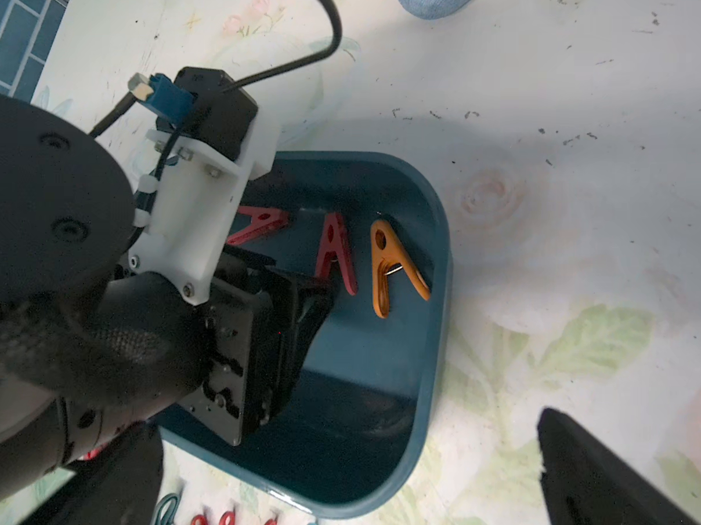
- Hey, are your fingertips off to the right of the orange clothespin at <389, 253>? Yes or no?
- no
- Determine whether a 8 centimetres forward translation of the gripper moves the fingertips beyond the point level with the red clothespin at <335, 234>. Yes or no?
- no
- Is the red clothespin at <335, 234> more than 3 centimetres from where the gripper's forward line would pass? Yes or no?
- yes
